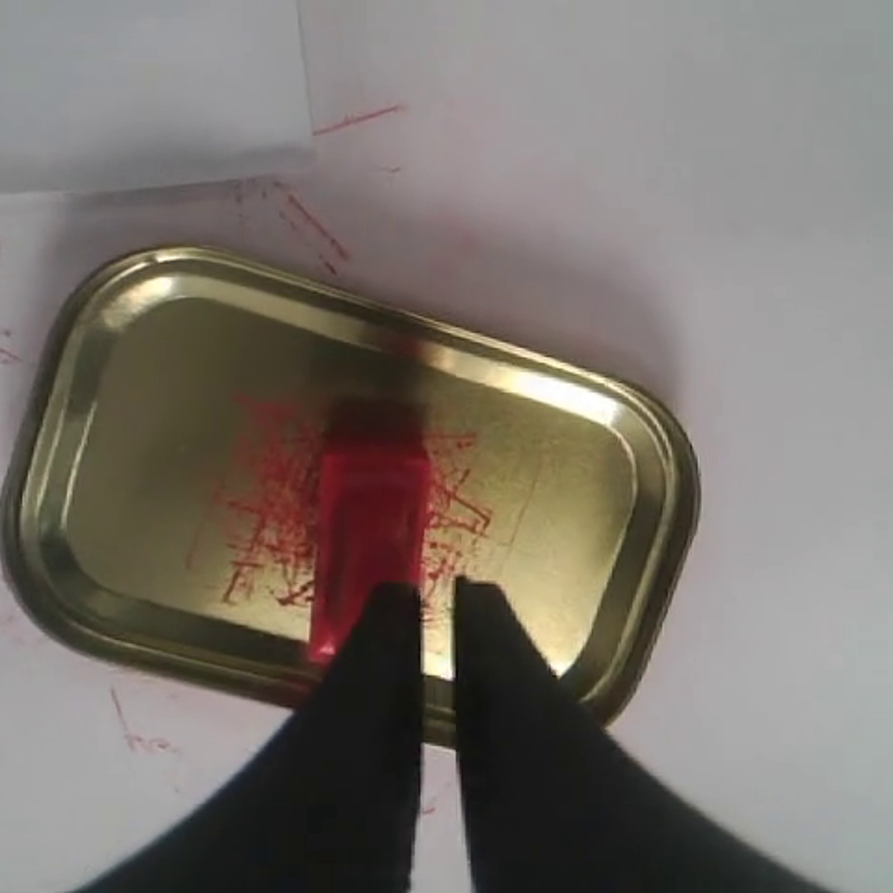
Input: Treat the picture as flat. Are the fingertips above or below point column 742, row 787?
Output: Above
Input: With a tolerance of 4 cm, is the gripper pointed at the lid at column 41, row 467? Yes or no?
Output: No
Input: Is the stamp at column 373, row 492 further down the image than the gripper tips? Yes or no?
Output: No
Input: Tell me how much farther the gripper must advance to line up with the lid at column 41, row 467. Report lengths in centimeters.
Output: 6.1 cm
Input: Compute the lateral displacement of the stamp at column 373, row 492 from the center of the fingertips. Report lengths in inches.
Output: Left by 0.4 in
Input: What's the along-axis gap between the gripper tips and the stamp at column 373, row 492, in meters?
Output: 0.054 m
